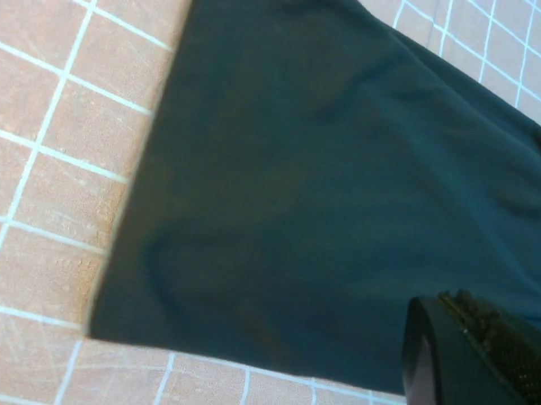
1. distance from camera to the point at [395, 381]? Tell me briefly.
Maybe 34.3 cm.
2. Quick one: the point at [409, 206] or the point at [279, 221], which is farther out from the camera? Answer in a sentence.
That would be the point at [409, 206].
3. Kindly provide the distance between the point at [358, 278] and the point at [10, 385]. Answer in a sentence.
It's about 20.3 cm.
